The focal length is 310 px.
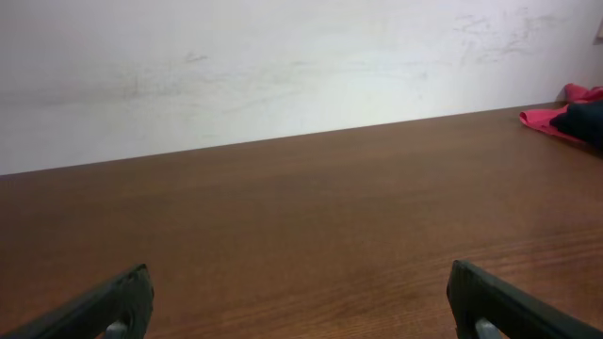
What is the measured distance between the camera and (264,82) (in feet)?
1.948

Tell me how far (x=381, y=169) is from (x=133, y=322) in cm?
46.4

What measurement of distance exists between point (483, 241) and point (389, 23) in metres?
0.440

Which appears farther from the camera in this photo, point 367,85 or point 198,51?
point 367,85

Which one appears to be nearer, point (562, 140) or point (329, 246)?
point (329, 246)

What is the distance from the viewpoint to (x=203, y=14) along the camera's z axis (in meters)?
0.520

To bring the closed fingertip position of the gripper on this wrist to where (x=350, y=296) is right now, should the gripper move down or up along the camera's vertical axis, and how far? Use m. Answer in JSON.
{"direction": "down", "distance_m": 0.089}

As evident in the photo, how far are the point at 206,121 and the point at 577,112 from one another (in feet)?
2.309

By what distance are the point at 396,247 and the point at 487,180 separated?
0.218m

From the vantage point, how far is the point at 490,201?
41.5cm

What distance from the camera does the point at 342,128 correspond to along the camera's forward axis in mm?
674

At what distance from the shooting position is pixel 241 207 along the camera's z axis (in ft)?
1.443

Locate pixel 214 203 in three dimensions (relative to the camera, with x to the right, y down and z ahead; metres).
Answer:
(-0.131, 0.050, 0.454)

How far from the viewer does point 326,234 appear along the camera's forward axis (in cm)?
38.0

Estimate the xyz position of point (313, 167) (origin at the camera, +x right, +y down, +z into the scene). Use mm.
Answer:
(18, -6, 532)

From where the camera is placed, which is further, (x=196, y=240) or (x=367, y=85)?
(x=367, y=85)

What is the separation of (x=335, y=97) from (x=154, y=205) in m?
0.400

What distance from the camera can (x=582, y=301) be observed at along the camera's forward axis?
27.7 centimetres

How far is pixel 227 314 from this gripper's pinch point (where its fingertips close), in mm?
230

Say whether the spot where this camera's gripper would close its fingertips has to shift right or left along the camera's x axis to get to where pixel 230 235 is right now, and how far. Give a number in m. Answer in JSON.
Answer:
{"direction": "left", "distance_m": 0.091}

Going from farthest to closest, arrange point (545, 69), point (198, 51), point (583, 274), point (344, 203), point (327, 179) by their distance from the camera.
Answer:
point (545, 69) > point (198, 51) > point (327, 179) > point (344, 203) > point (583, 274)

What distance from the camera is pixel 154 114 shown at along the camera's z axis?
1.903 feet

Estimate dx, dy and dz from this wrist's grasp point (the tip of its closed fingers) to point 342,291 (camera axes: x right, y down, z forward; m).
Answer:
(0.040, 0.087, 0.208)

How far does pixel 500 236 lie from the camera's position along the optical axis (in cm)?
35.6

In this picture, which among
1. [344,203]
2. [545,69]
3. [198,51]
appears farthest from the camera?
[545,69]

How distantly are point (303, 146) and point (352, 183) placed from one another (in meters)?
0.163

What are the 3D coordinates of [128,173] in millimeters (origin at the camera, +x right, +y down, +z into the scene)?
(-317, 6, 553)
